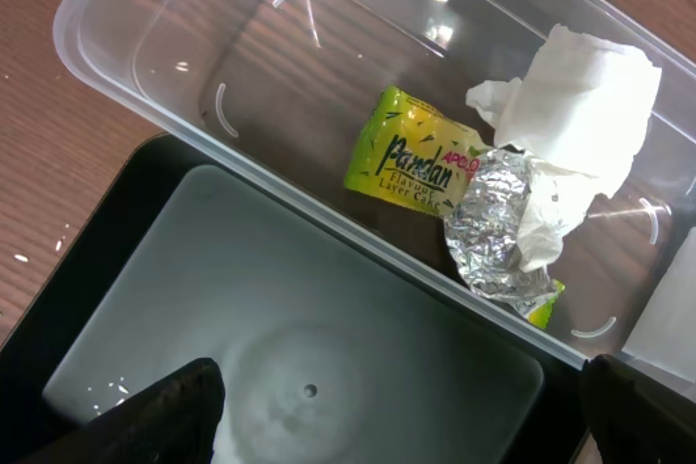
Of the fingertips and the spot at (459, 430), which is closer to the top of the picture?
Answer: The fingertips are closer to the top edge than the spot at (459, 430).
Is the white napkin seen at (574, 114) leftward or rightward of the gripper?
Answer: right
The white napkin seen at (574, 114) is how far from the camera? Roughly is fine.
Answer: Depth: 20 centimetres.
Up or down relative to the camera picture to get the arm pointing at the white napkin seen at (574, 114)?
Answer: It's up.
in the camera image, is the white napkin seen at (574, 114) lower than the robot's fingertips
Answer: No.
